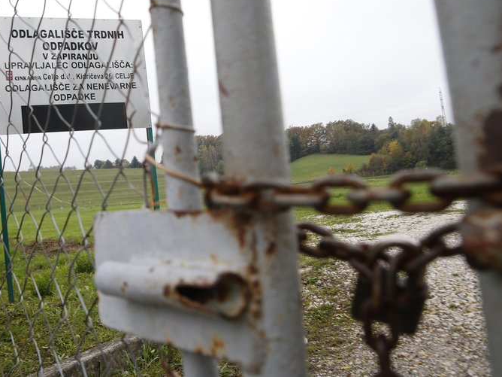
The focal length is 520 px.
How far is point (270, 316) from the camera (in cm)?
38.0
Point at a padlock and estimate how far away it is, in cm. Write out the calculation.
Pixel: (391, 300)
Edges: (353, 296), (424, 304)
Size in the image = √((424 − 353)² + (304 − 296)²) = 71 px
Actual size ≈ 5.1 cm
Distance from the camera = focal length × actual size ÷ size in the image = 520 × 5.1 ÷ 71 = 37.4 cm
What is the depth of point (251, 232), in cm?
38.1
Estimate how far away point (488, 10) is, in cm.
32.6
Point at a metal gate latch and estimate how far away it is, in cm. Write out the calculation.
Pixel: (182, 281)
Edges: (94, 230), (262, 328)
Size in the image = √((262 − 94)² + (328 − 230)²) = 194 px
Actual size ≈ 15.4 cm
Distance from the camera = focal length × actual size ÷ size in the image = 520 × 15.4 ÷ 194 = 41.3 cm
